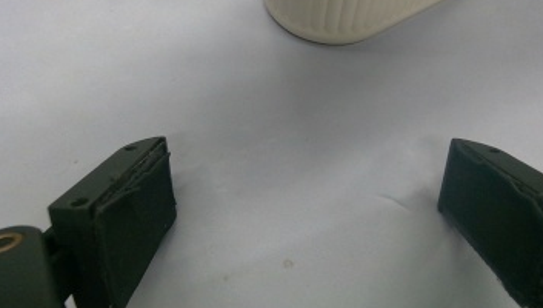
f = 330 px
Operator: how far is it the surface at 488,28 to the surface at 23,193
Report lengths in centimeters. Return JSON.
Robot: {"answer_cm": 17.5}
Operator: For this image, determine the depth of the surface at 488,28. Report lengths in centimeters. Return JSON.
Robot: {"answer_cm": 13.0}
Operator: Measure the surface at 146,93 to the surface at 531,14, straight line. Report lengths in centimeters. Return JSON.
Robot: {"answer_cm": 15.5}
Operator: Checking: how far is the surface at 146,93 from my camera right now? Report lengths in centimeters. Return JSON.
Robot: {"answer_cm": 11.8}
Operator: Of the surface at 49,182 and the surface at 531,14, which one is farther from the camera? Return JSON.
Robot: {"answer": "surface at 531,14"}
